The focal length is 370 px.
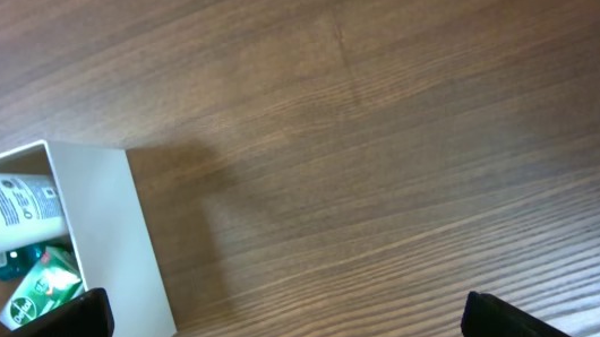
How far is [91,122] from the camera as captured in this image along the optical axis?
366 mm

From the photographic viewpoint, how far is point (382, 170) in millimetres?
334

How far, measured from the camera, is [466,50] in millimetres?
330

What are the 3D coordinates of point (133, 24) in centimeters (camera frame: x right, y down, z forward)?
(-16.7, -14.4, 36.5)

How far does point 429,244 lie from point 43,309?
358 mm

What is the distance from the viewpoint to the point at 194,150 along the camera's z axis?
1.160 feet

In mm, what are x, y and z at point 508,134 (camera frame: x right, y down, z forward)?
(184, -30, 324)

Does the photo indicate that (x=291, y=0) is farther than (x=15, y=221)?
Yes

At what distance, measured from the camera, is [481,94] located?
0.327 m

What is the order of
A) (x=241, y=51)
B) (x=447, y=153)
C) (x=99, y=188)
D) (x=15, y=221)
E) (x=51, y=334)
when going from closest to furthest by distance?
(x=51, y=334)
(x=15, y=221)
(x=99, y=188)
(x=447, y=153)
(x=241, y=51)

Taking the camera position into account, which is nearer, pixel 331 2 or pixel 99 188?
pixel 99 188

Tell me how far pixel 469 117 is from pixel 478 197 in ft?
0.236

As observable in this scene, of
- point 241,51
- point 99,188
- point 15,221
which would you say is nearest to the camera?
point 15,221

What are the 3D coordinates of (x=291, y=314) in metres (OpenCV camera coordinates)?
(-0.008, 0.136, 0.338)

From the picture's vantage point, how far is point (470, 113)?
1.075 ft

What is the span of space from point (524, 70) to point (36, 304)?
49.0 cm

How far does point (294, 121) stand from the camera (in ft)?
1.129

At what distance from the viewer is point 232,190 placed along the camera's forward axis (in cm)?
34.8

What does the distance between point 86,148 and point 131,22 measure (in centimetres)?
14.5

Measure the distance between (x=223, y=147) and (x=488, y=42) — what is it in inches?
10.20

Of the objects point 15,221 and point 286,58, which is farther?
point 286,58

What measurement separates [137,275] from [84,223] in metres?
0.073

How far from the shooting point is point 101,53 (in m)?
0.367
